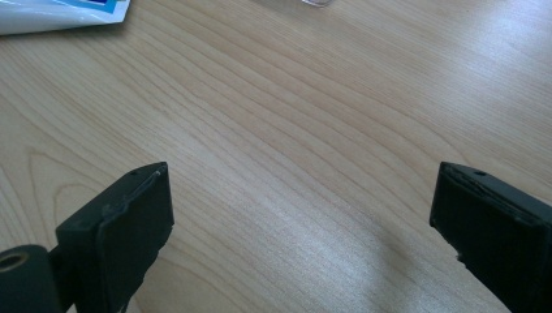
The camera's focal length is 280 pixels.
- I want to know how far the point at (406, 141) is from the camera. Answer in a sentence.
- From the lens, the point at (406, 141) is about 13.9cm away.
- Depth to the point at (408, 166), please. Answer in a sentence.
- From where the picture was taken, the point at (408, 166) is about 13.2cm away.
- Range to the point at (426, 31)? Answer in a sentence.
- The point at (426, 31) sits 18.5cm from the camera.
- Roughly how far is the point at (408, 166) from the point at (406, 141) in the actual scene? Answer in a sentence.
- A straight line from the point at (408, 166) to the point at (406, 141) would be 1.4cm long.
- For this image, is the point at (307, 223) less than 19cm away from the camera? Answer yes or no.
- yes
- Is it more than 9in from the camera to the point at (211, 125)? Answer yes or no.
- no
